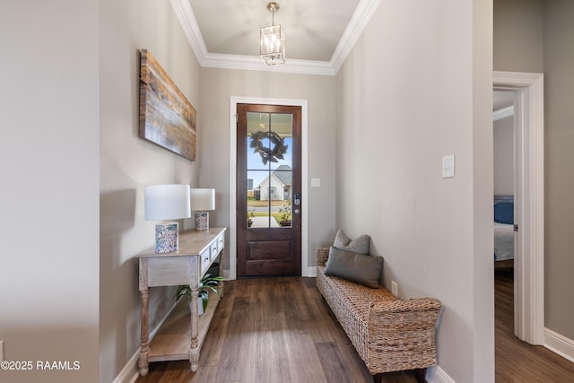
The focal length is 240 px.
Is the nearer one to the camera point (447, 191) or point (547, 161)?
point (447, 191)

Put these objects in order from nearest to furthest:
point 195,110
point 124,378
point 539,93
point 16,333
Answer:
point 16,333, point 124,378, point 539,93, point 195,110

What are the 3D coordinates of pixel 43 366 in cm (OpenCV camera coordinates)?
(-116, 83, 113)

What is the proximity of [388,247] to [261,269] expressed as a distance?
1771 millimetres

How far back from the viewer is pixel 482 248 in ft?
3.76

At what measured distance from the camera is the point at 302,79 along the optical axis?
321 centimetres

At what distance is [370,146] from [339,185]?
964 millimetres

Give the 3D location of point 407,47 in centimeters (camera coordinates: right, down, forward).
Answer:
(83, -99, 164)

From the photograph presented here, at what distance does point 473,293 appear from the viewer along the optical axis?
115 cm

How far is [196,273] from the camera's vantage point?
4.75ft

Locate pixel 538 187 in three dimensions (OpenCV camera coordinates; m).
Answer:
(1.79, -0.03, 1.69)

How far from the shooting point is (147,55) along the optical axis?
4.97 ft

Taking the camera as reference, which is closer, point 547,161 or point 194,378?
point 194,378

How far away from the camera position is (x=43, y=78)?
1133 millimetres

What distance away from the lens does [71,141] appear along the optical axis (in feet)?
3.73

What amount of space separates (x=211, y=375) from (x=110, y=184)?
127cm

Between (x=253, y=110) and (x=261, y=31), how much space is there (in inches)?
44.7

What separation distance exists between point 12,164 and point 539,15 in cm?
334

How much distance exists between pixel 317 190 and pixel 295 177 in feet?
1.14

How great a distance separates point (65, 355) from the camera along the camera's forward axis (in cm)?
114

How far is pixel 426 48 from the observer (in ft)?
4.78

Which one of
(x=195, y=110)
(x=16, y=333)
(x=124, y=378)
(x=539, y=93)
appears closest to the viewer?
(x=16, y=333)

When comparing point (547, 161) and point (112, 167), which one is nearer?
point (112, 167)
